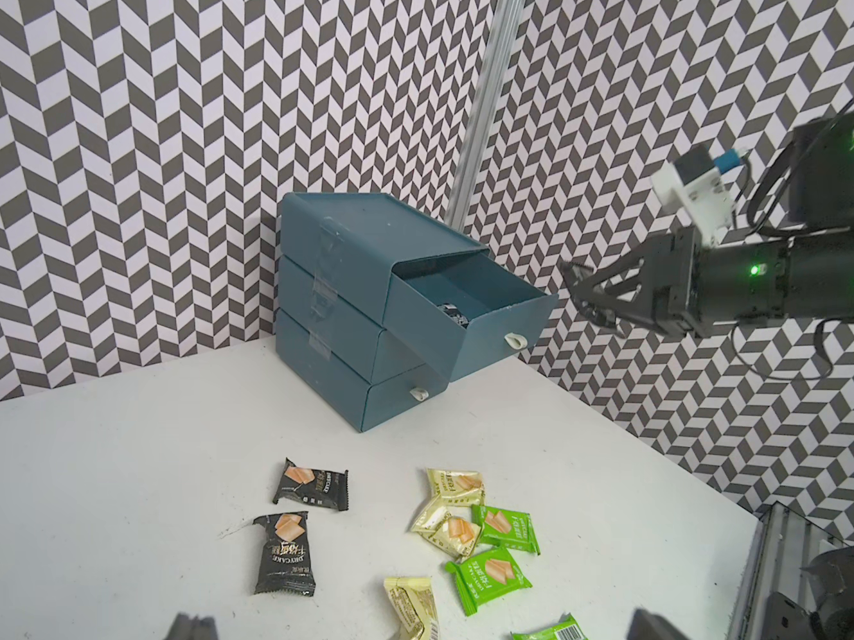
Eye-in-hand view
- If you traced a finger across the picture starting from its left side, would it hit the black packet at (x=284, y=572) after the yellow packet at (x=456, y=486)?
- no
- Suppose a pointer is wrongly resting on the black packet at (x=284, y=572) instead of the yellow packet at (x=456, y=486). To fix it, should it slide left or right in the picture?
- right
